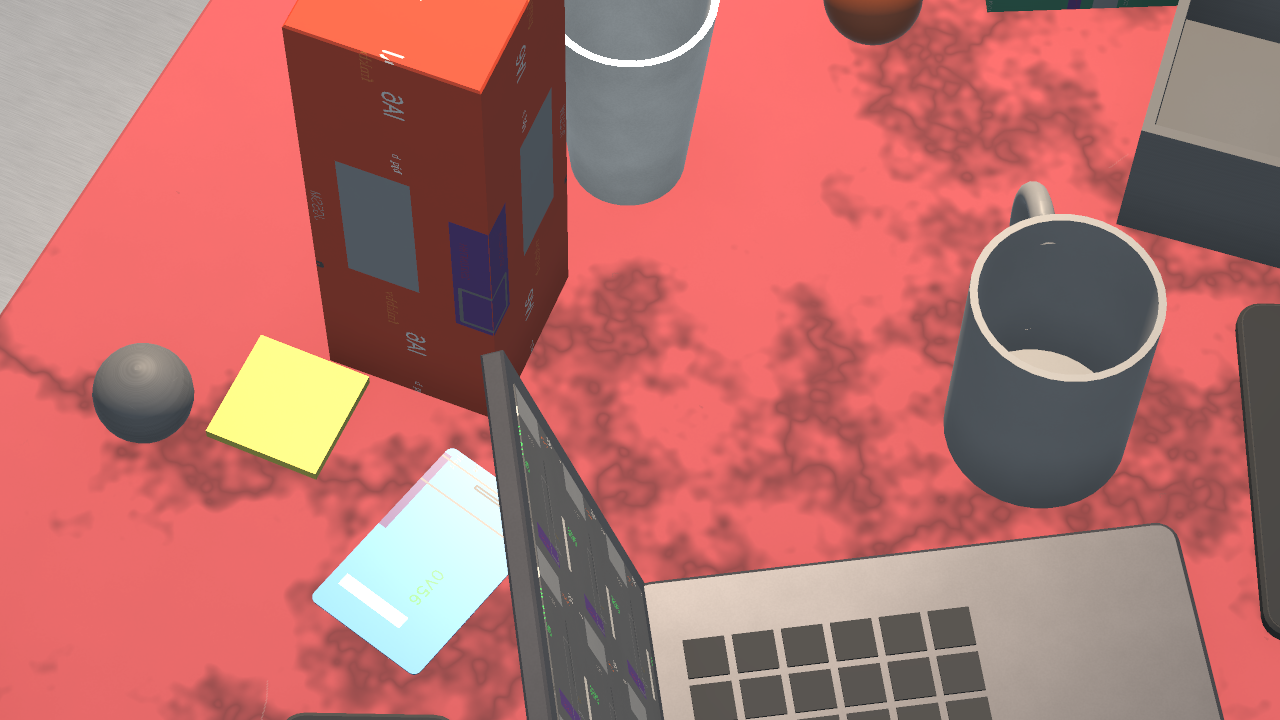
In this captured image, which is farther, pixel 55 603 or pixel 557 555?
pixel 55 603

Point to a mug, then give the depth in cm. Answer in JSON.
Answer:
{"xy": [1054, 323], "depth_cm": 124.1}

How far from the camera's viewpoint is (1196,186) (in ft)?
4.122

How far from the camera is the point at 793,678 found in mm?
1176

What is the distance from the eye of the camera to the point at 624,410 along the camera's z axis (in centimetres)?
124.8

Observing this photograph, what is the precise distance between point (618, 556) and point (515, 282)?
117mm

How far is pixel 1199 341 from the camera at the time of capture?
126.8 centimetres

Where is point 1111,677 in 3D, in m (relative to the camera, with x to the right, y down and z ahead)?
(0.179, 0.121, 1.179)

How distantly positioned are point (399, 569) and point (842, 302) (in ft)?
0.708

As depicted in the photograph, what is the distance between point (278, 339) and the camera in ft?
4.144

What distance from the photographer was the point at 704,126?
1.318m

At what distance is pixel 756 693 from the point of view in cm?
117.3

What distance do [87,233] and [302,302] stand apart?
0.097 m

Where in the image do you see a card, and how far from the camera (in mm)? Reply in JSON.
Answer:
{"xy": [423, 565], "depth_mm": 1211}

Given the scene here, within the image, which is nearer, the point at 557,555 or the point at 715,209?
the point at 557,555

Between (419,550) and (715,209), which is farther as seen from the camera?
(715,209)

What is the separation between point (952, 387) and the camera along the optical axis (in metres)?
1.216

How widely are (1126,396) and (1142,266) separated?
0.050 metres

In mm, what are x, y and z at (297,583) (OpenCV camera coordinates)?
(-133, 87, 1208)
